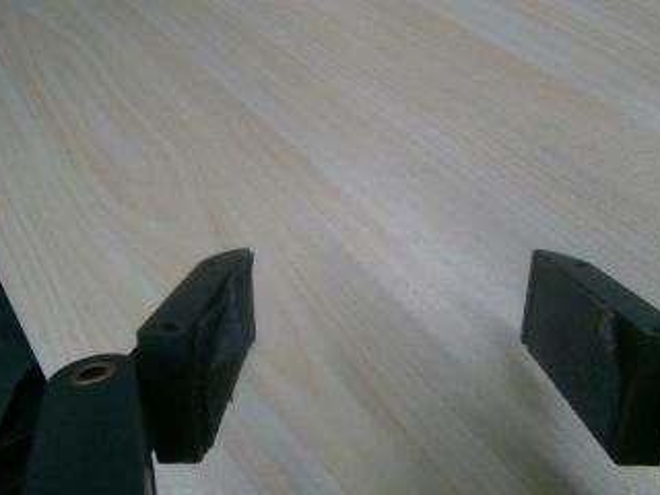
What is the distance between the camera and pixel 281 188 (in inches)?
6.14

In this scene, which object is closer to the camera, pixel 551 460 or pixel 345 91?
pixel 551 460

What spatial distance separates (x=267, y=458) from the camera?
0.119 meters

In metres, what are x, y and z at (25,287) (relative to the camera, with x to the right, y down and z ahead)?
(-0.107, 0.014, 0.162)

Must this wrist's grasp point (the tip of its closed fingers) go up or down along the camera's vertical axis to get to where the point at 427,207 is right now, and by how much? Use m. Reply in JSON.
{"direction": "up", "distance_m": 0.019}

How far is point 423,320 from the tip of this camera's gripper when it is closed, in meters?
0.024

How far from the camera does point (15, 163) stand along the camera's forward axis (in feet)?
0.627

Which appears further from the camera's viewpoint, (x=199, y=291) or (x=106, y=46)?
(x=106, y=46)

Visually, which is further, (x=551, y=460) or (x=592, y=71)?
(x=592, y=71)

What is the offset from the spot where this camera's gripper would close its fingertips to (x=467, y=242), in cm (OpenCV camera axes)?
(2.8, -0.8, 2.1)

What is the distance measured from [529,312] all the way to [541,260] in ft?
0.068

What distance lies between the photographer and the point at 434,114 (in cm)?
15.5

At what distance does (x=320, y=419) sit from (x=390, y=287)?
1.64 inches

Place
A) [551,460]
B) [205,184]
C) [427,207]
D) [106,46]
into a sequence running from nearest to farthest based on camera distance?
[551,460]
[427,207]
[205,184]
[106,46]

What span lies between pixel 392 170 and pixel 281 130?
4.6cm

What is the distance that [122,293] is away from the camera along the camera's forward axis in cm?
15.2

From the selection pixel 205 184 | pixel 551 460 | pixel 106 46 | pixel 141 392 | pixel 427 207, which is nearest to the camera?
pixel 141 392

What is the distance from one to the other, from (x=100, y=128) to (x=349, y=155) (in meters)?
0.109

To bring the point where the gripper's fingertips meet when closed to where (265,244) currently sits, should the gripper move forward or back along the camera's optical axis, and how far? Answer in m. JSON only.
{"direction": "forward", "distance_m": 0.036}

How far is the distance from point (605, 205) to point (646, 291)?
28mm

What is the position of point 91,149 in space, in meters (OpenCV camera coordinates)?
(-0.096, -0.040, 0.185)

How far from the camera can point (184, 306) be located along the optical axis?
73 mm

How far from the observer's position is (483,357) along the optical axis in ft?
0.387

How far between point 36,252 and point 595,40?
0.216 meters

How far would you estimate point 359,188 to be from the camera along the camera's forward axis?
0.489 feet

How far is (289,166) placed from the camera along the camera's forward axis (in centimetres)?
15.9

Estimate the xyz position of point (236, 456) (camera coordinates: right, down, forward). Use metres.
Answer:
(-0.025, 0.056, 0.121)
